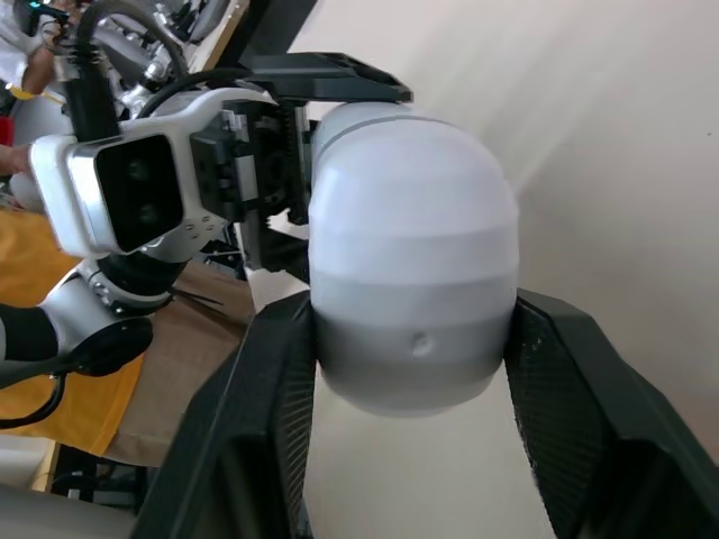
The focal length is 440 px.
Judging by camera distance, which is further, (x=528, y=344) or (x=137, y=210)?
(x=137, y=210)

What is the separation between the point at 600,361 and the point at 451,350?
0.082ft

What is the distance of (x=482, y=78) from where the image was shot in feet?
0.878

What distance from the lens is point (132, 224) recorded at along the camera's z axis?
166 mm

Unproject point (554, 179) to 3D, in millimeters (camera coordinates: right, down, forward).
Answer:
(86, -41, 196)

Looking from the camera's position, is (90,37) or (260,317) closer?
(260,317)

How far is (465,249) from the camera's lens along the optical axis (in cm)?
7.8

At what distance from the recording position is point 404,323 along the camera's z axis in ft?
0.259

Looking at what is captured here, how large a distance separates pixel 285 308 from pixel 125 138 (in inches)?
4.76

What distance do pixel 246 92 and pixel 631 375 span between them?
0.588 ft

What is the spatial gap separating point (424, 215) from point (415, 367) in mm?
28

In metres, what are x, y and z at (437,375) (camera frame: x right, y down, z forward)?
(0.014, 0.020, 0.082)

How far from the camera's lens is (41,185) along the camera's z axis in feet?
0.510

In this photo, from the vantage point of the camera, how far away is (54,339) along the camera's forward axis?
1.063 feet

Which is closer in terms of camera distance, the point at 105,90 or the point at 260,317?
the point at 260,317

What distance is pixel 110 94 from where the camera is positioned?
0.528 ft

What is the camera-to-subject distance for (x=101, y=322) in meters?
0.333

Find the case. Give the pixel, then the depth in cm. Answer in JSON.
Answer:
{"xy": [415, 282], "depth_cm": 7.7}
